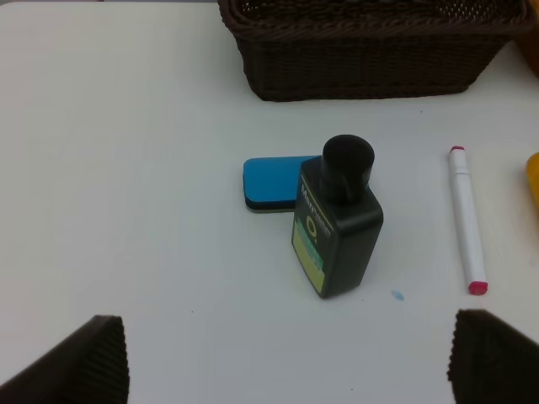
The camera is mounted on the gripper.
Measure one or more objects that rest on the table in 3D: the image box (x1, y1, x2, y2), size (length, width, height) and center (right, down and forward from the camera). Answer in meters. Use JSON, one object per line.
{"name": "black bottle", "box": [292, 135, 383, 298], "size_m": [0.065, 0.034, 0.137], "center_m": [0.044, 0.015, 0.361]}
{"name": "white marker pen", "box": [449, 146, 488, 295], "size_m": [0.145, 0.017, 0.016], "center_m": [0.169, 0.012, 0.445]}

